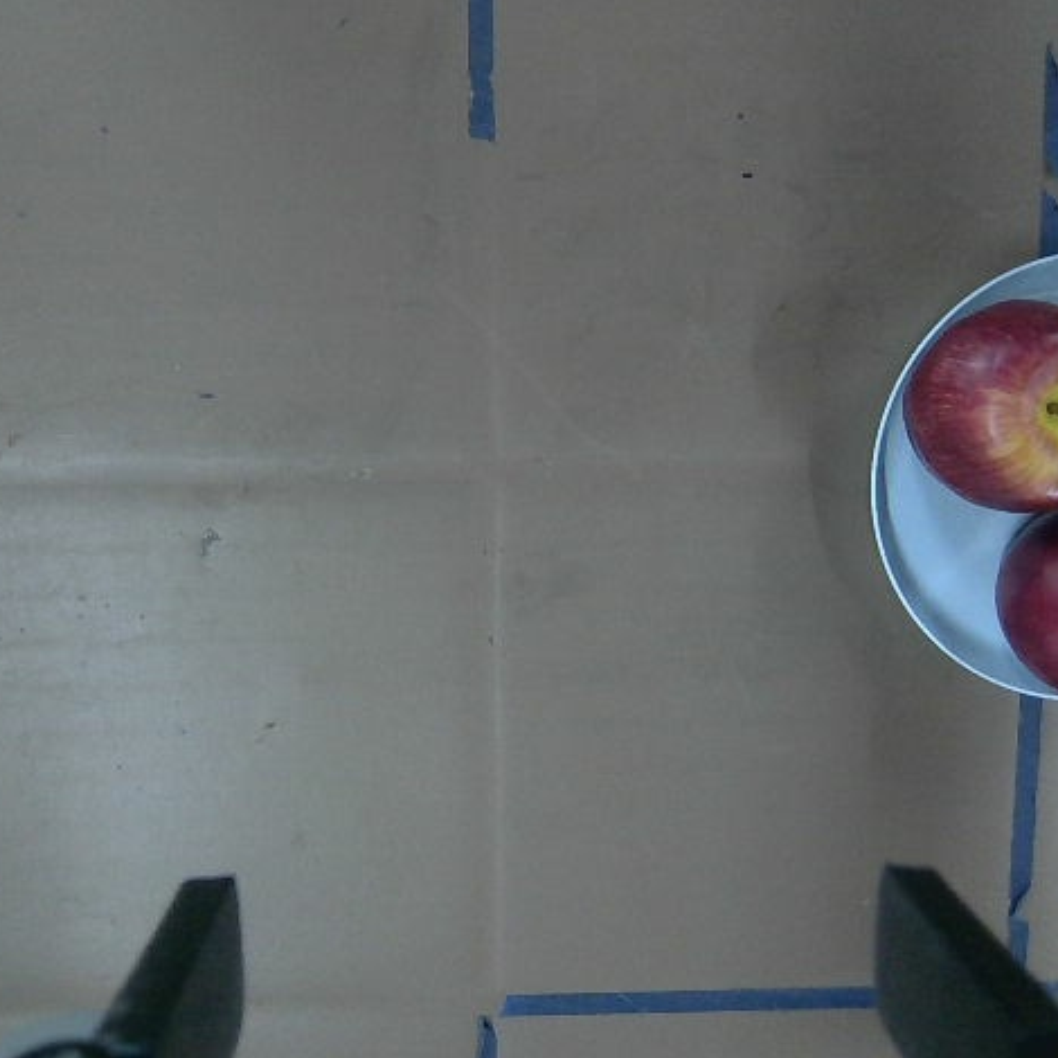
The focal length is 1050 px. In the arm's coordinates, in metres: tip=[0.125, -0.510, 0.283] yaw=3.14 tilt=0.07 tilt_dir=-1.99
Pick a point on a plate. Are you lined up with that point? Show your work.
Plate: pixel (944, 543)
Spot straight below the gripper: (490, 635)
Gap right in the image ≈ 0.189 m
Gap up in the image ≈ 0.035 m
Image right, in the arm's axes = (cos(yaw), sin(yaw)) = (cos(3.14), sin(3.14)) = (-1.000, 0.002)
Image up, in the arm's axes = (-sin(yaw), cos(yaw)) = (-0.002, -1.000)
Move = gap right · image right + gap up · image up = 0.189 · (-1.000, 0.002) + 0.035 · (-0.002, -1.000) = (-0.189, -0.035) m
Target = tip + move = (0.125, -0.510) + (-0.189, -0.035) = (-0.064, -0.545) m
Length of the move = √((-0.189)² + (-0.035)²) = 0.192 m
Lined up (within 0.02 m)? 0.192 ≥ 0.02, so no
